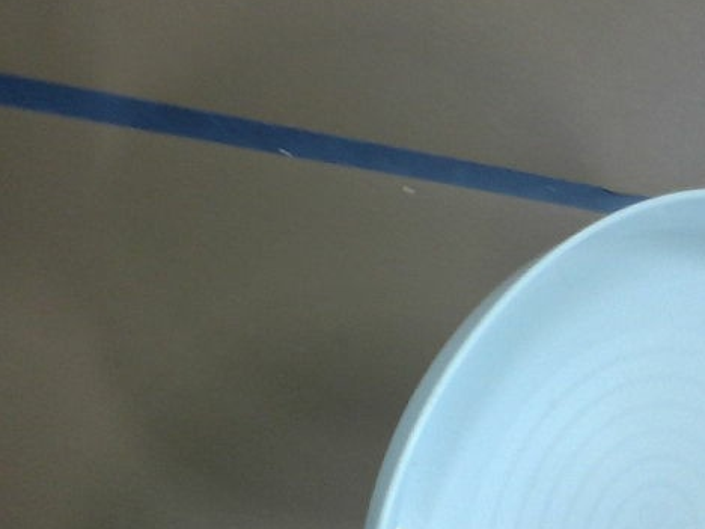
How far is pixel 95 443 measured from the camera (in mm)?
228

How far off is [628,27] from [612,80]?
2.2cm

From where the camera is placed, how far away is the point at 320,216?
0.807 ft

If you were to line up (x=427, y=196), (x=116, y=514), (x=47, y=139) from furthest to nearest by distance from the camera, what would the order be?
(x=427, y=196) > (x=116, y=514) > (x=47, y=139)

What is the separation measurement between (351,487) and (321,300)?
0.07 m

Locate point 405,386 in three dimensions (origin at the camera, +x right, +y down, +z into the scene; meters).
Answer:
(0.020, 0.046, 0.266)

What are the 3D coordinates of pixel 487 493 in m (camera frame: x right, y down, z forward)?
(0.032, 0.055, 0.172)

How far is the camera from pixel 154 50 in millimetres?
220

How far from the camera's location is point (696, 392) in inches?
7.67

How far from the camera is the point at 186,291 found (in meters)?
0.23

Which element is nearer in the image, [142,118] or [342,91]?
[142,118]

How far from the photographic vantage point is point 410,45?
25.0 cm

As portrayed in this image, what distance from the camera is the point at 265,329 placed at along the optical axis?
0.24 m

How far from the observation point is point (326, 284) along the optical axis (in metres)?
0.25

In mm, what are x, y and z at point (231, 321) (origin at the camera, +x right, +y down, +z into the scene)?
(-42, 20, 239)

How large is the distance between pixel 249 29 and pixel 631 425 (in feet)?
0.54

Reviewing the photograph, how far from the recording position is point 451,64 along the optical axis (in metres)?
0.26

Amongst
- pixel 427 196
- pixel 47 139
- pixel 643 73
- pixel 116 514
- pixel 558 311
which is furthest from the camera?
pixel 643 73

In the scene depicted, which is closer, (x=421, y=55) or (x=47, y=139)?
(x=47, y=139)

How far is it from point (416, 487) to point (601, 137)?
17.8 centimetres

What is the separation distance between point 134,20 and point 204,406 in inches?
5.09

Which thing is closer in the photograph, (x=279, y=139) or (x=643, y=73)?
(x=279, y=139)

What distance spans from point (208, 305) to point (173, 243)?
0.079ft
